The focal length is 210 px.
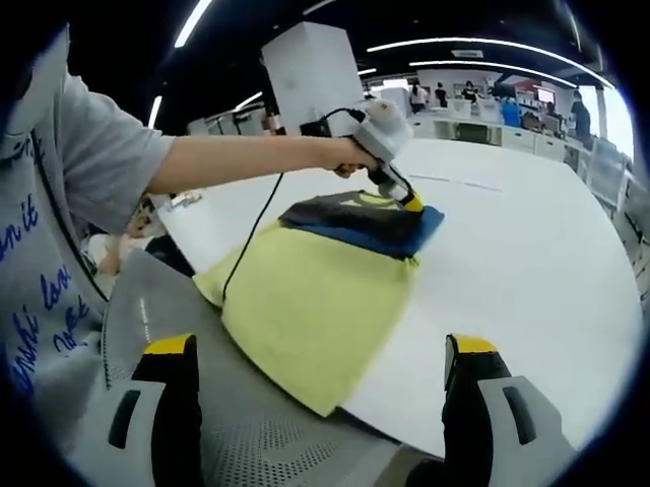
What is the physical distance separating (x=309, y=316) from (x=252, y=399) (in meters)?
0.129

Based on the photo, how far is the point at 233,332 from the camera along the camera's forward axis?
266 mm

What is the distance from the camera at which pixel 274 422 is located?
6.20 inches

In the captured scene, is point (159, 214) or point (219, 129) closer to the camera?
point (159, 214)

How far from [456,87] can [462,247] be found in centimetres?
650.7

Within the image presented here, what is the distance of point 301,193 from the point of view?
652 millimetres

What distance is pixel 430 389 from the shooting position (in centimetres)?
15.2

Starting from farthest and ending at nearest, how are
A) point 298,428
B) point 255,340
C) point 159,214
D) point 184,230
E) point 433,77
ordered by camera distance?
point 433,77
point 159,214
point 184,230
point 255,340
point 298,428

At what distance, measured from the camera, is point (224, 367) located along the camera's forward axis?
8.74 inches

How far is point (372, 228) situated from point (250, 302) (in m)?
0.241

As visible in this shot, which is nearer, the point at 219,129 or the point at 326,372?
the point at 326,372

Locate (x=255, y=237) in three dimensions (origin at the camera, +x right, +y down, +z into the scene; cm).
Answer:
(-14.9, -1.5, 47.4)

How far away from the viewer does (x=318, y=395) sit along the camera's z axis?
175mm

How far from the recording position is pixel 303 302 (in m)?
0.288

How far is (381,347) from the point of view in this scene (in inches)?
8.13

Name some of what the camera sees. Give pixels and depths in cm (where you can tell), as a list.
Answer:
- white table (528,264)
- dark blue garment (366,228): 38.3 cm
- yellow template sheet (305,304): 28.4 cm
- white pillar (310,76): 236.9 cm

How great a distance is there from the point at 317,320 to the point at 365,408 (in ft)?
0.416

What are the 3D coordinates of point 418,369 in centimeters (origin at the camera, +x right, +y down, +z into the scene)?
(9.8, 12.6, 17.3)
